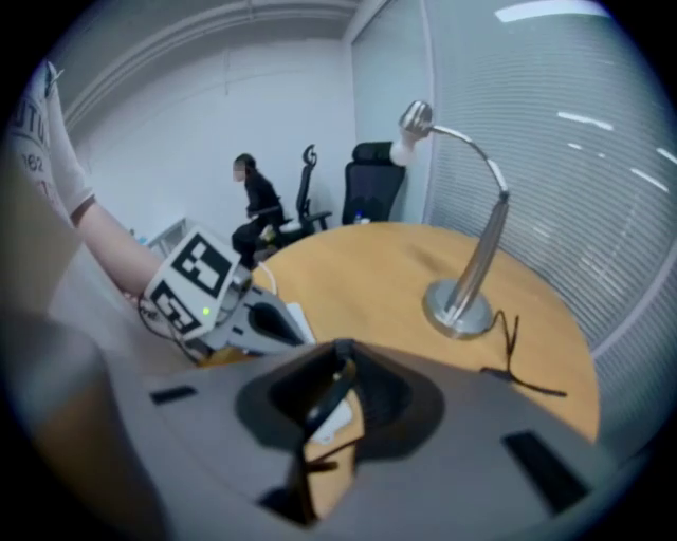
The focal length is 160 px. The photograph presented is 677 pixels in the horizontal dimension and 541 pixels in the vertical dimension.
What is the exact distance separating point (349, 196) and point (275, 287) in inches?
44.05

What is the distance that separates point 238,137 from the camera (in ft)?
4.121

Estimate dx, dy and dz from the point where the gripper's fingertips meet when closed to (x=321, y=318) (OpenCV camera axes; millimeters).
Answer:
(-36, 50, 201)

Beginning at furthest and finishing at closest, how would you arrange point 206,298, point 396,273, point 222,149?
point 222,149 > point 396,273 > point 206,298

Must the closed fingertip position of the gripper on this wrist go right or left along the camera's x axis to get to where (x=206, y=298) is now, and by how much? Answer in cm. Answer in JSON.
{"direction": "left", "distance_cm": 11.4}

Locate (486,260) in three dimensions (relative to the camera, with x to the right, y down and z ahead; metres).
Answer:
(0.229, -0.011, 0.203)

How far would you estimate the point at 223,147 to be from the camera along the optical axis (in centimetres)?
126.1

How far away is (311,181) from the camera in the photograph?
167.1 centimetres

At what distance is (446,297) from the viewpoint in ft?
0.957

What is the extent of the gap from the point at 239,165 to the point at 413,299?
62.86 inches

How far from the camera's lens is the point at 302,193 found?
53.70 inches

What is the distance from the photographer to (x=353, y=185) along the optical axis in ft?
3.981

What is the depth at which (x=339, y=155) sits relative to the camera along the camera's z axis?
5.104 feet

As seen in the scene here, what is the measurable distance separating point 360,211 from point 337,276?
0.960 metres

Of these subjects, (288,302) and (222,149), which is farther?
(222,149)

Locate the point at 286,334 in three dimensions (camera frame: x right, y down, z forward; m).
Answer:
(-0.080, 0.096, 0.210)

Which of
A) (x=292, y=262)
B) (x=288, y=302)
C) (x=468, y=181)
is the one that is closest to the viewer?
(x=288, y=302)

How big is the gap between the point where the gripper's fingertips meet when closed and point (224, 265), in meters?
0.136

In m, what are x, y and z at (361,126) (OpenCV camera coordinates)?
(0.186, -1.403, 1.272)

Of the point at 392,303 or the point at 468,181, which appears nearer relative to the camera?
the point at 392,303

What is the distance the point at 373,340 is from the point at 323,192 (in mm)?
1828

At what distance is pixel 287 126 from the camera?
1.309 metres

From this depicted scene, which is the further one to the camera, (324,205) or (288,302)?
(324,205)

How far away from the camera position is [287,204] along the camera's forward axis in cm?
175.8

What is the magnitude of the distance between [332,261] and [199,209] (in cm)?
209.2

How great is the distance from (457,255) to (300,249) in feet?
1.781

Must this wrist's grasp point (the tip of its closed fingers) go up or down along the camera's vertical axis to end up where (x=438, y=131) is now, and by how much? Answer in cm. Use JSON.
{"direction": "up", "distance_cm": 27.6}
